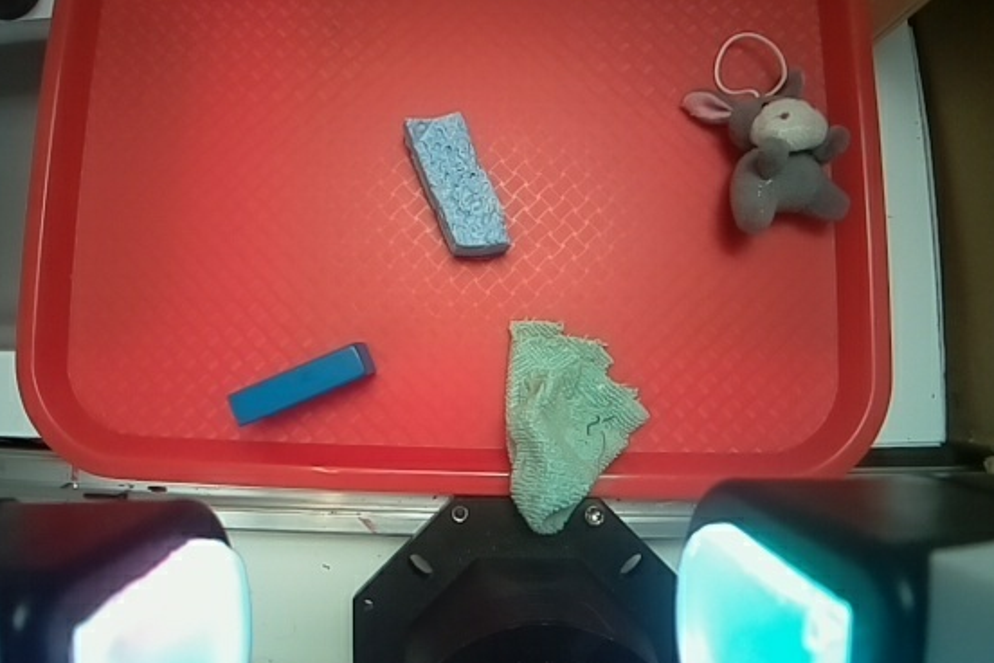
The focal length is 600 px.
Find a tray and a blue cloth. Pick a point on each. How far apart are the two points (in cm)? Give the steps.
Tray: at (47, 244), depth ≈ 28.2 cm
Blue cloth: at (564, 420), depth ≈ 26.8 cm
Difference across the image ≈ 26.2 cm
Depth difference = 28.2 - 26.8 = 1.4 cm
Straight-line distance = √(difference across the image² + depth difference²) = √(26.2² + 1.4²) = 26.2 cm
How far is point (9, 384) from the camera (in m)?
0.292
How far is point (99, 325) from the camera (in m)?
0.291
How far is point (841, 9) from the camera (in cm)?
28.2
